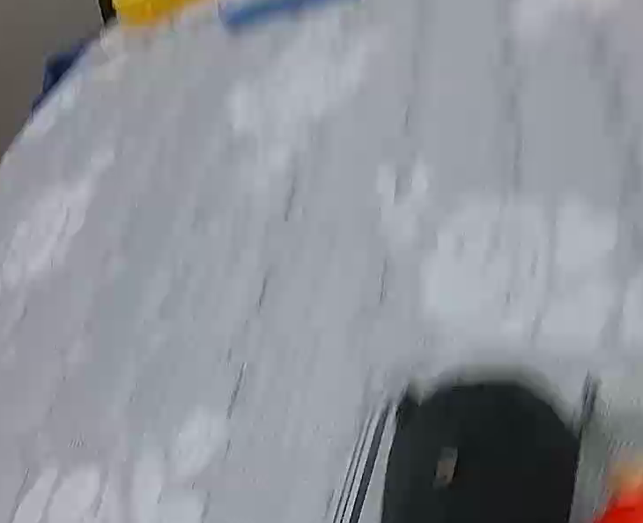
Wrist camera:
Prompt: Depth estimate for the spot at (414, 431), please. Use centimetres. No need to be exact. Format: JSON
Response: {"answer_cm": 20}

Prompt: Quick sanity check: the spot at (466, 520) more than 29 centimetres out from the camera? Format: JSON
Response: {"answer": false}

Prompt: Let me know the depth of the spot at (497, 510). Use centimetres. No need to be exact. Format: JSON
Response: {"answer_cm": 18}

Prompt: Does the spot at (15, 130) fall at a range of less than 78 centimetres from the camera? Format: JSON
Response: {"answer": false}

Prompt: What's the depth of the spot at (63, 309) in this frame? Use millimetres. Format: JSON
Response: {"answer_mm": 440}

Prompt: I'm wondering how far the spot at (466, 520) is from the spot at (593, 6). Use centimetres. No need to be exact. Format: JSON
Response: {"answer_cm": 45}

